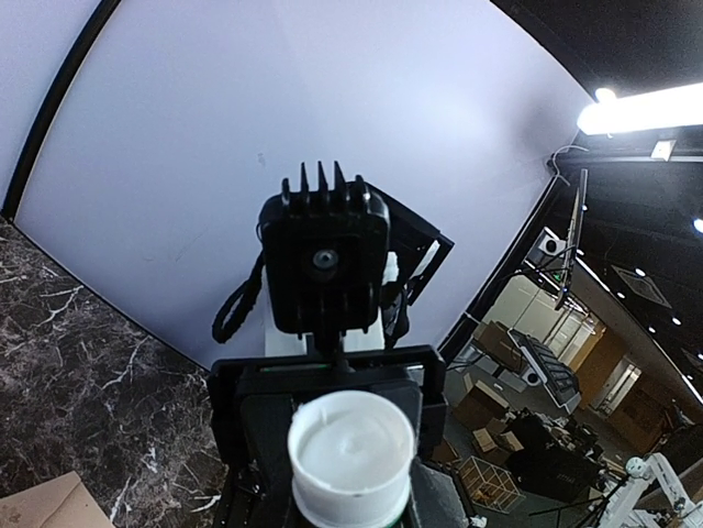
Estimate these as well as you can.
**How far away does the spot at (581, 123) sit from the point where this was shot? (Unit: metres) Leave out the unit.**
0.528

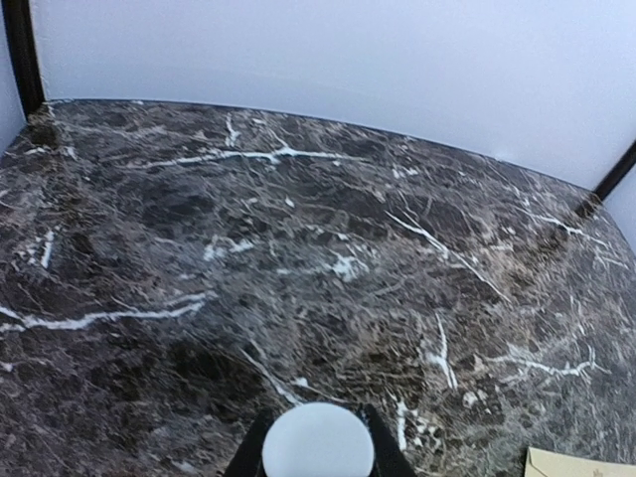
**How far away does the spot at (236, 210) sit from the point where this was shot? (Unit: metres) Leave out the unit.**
0.311

